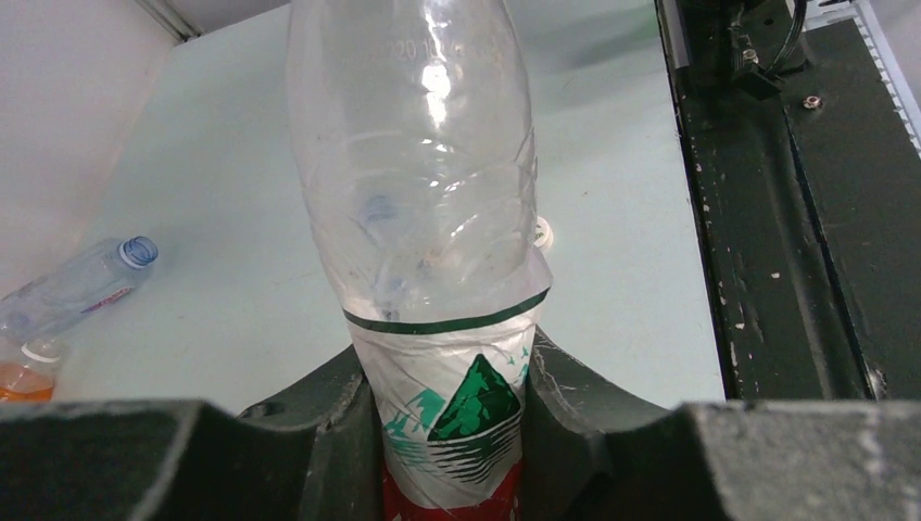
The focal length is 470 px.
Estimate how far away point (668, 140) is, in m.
0.346
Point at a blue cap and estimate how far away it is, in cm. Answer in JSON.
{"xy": [139, 252], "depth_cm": 47.9}
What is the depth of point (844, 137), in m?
0.296
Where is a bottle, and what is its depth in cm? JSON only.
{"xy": [411, 102], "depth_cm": 8.2}
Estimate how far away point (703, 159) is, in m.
0.327
